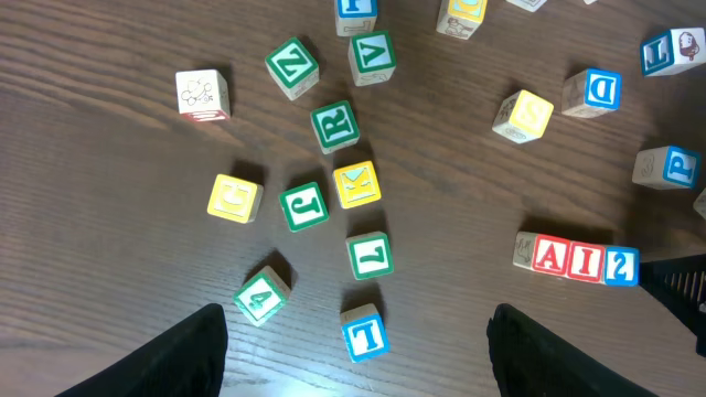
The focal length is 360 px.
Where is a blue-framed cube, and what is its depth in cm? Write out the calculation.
Position in the image: (621, 269)
Edges: (621, 247), (621, 286)
Size in the image = 286 - 247 = 39 px
True size: about 3.1 cm
Depth = focal length * true size / size in the image = 360 * 3.1 / 39 = 28.6 cm
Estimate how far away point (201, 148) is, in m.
0.288
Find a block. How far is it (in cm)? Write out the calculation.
Position in the image: (292, 66)
Edges: (277, 48), (308, 87)
Size in the image = sqrt((308 - 277)^2 + (87 - 48)^2) = 50 px
True size: about 3.6 cm
Depth = focal length * true size / size in the image = 360 * 3.6 / 50 = 25.9 cm
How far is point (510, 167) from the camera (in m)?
0.311
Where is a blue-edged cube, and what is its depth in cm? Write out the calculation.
Position in the image: (361, 320)
Edges: (344, 339), (383, 326)
Size in the image = sqrt((383 - 344)^2 + (339 - 326)^2) = 41 px
True size: about 3.0 cm
Depth = focal length * true size / size in the image = 360 * 3.0 / 41 = 26.3 cm
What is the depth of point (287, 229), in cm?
29.3
